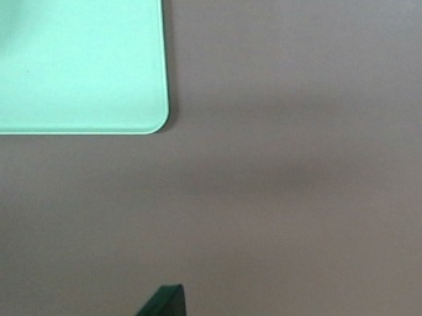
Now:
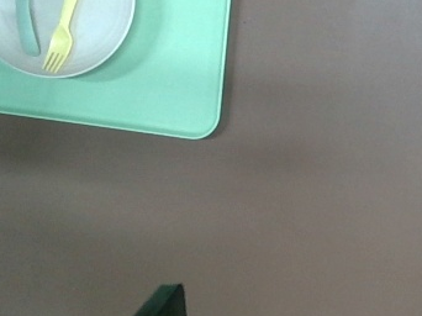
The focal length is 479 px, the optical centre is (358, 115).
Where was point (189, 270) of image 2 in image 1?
[164, 260]
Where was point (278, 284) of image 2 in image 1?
[249, 262]
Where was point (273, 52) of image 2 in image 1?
[209, 41]
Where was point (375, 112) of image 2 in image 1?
[314, 85]
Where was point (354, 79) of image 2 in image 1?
[289, 56]
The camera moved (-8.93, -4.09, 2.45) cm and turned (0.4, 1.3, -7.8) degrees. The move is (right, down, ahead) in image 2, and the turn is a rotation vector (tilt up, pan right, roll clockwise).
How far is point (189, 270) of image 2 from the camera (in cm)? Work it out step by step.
Match in image 1: (164, 260)
Lens distortion: small
Corrected for the turn = (164, 260) rotated by (-0.4, -1.3, 7.8) degrees = (132, 236)
Parallax in x = 132 - 189 = -57 px
Pixels from centre = 132 - 358 = -226 px
Depth = (focal length × move right - pixels from centre × move ahead) / parallax = (479 × (-8.93) - (-226) × 2.45) / (-57) = (-4277.47 - (-553.7)) / (-57) = -3723.77 / (-57) = 65.3 cm
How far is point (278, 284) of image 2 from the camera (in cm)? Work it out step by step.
Match in image 1: (249, 262)
Lens distortion: small
Corrected for the turn = (249, 262) rotated by (-0.4, -1.3, 7.8) degrees = (218, 249)
Parallax in x = 218 - 278 = -60 px
Pixels from centre = 218 - 358 = -140 px
Depth = (focal length × move right - pixels from centre × move ahead) / parallax = (479 × (-8.93) - (-140) × 2.45) / (-60) = (-4277.47 - (-343)) / (-60) = -3934.47 / (-60) = 65.6 cm
